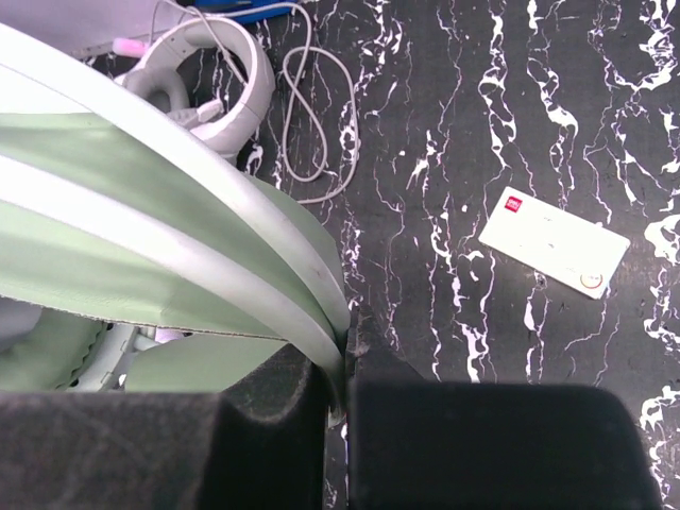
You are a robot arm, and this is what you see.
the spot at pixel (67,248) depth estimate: 9.3 centimetres
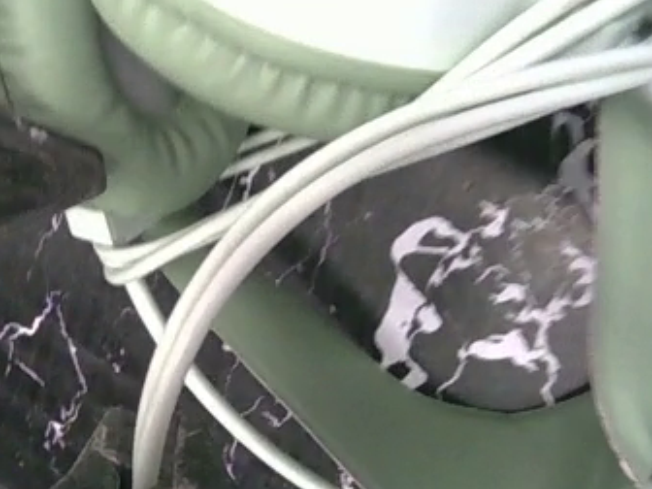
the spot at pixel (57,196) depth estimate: 17.1 centimetres
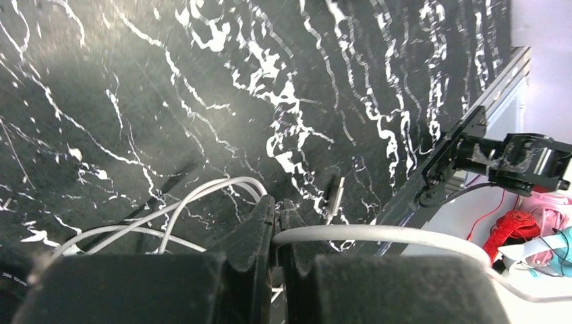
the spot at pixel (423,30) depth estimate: 38.6 centimetres
